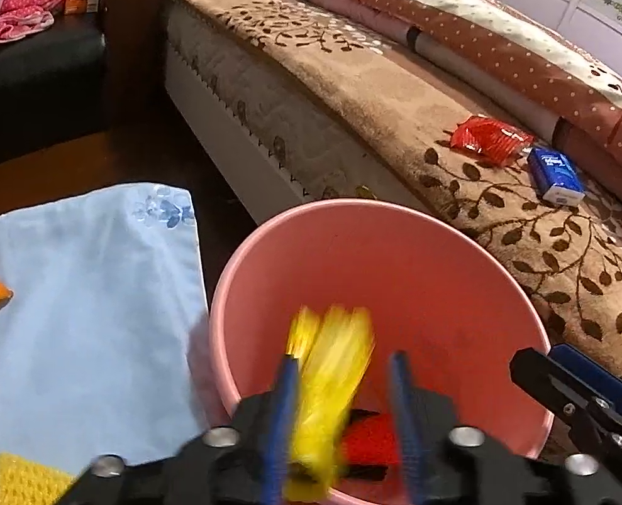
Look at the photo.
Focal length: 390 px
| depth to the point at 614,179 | 42.0 centimetres |
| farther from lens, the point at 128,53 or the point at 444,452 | The point at 128,53 |
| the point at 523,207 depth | 37.3 centimetres |
